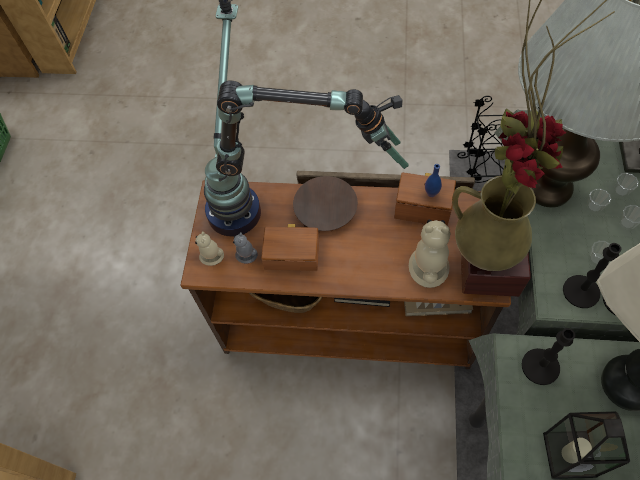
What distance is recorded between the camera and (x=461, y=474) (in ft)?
7.25

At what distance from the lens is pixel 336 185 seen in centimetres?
202.5

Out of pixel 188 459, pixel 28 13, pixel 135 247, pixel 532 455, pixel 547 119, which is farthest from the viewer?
pixel 28 13

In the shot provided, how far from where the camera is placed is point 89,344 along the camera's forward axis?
8.305 ft

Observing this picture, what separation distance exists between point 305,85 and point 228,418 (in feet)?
5.65

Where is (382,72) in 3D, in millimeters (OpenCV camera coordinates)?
(326, -874, 3193)

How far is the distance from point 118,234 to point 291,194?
1125 mm

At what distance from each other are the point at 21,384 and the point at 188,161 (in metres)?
1.23

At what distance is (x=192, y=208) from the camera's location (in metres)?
2.84

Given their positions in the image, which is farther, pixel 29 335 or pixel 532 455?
pixel 29 335

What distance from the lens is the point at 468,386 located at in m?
2.36

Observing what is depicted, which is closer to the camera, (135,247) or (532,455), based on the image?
(532,455)

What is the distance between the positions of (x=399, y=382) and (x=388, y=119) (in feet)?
4.34

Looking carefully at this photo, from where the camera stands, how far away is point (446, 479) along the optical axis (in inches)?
86.97

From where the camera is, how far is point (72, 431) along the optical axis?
2.36m

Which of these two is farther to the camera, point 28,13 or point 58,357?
point 28,13

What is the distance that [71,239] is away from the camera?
9.139 feet

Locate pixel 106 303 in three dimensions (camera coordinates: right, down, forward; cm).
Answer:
(-91.4, 27.2, 261.9)

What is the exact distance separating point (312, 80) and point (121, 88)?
1009 mm

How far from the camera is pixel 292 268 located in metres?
1.88

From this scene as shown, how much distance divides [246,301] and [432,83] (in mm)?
1629

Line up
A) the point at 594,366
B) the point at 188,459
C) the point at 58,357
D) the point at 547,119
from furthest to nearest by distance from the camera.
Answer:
the point at 58,357
the point at 188,459
the point at 594,366
the point at 547,119

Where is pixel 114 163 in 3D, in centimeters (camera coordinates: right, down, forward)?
(-100.3, -37.3, 298.7)
